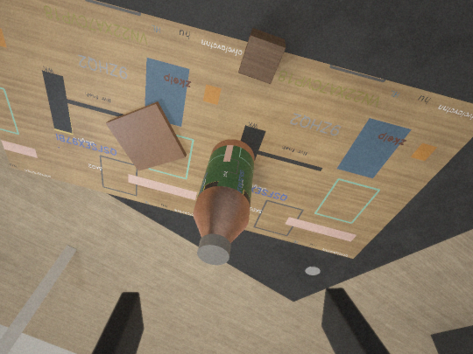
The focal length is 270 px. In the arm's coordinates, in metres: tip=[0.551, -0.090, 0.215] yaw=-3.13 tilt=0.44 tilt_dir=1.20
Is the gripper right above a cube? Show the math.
Cube: at (262, 56)
Going straight down, the gripper lands at: (259, 75)
Error right in the picture ≈ 0.001 m
Error up in the picture ≈ 0.017 m
Picture right, in the arm's axes = (cos(yaw), sin(yaw)) = (cos(-3.13), sin(-3.13)) = (-1.000, -0.012)
Picture up, in the arm's axes = (-sin(yaw), cos(yaw)) = (0.012, -1.000)
Move = error right × picture right + error up × picture up = 0.001 × (-1.000, -0.012) + 0.017 × (0.012, -1.000) = (-0.001, -0.017) m
New position = tip + move = (0.551, -0.090) + (-0.001, -0.017) = (0.550, -0.107) m
Length of the move = √((-0.001)² + (-0.017)²) = 0.017 m
Lined up (within 0.02 m)? 0.017 < 0.02, so yes
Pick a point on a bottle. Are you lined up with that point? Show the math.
Bottle: at (224, 199)
Going straight down, the gripper lands at: (259, 75)
Error right in the picture ≈ -0.023 m
Error up in the picture ≈ -0.091 m
Picture right, in the arm's axes = (cos(yaw), sin(yaw)) = (cos(-3.13), sin(-3.13)) = (-1.000, -0.012)
Picture up, in the arm's axes = (-sin(yaw), cos(yaw)) = (0.012, -1.000)
Move = error right × picture right + error up × picture up = -0.023 × (-1.000, -0.012) + (-0.091) × (0.012, -1.000) = (0.022, 0.091) m
New position = tip + move = (0.551, -0.090) + (0.022, 0.091) = (0.573, 0.001) m
Length of the move = √(0.022² + 0.091²) = 0.094 m
Lined up (within 0.02 m)? 0.094 ≥ 0.02, so no
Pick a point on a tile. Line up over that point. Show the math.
Tile: at (147, 136)
Going straight down, the gripper lands at: (259, 75)
Error right in the picture ≈ -0.139 m
Error up in the picture ≈ -0.088 m
Picture right, in the arm's axes = (cos(yaw), sin(yaw)) = (cos(-3.13), sin(-3.13)) = (-1.000, -0.012)
Picture up, in the arm's axes = (-sin(yaw), cos(yaw)) = (0.012, -1.000)
Move = error right × picture right + error up × picture up = -0.139 × (-1.000, -0.012) + (-0.088) × (0.012, -1.000) = (0.138, 0.090) m
New position = tip + move = (0.551, -0.090) + (0.138, 0.090) = (0.689, 0.000) m
Length of the move = √(0.138² + 0.090²) = 0.165 m
Lined up to begin with (within 0.02 m)? 0.165 ≥ 0.02, so no
